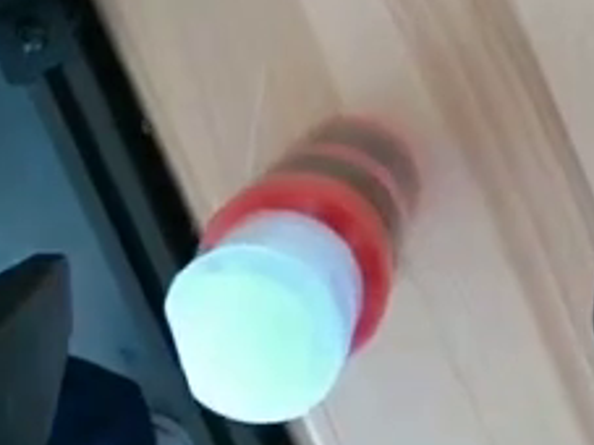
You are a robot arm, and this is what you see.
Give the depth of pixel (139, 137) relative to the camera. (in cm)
approximately 22.9 cm
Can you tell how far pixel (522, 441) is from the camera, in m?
approximately 0.224 m
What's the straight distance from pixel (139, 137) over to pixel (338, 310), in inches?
approximately 4.8 in
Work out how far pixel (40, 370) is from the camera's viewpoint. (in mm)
approximately 96 mm
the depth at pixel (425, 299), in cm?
approximately 22.0 cm
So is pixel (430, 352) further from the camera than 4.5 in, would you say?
yes
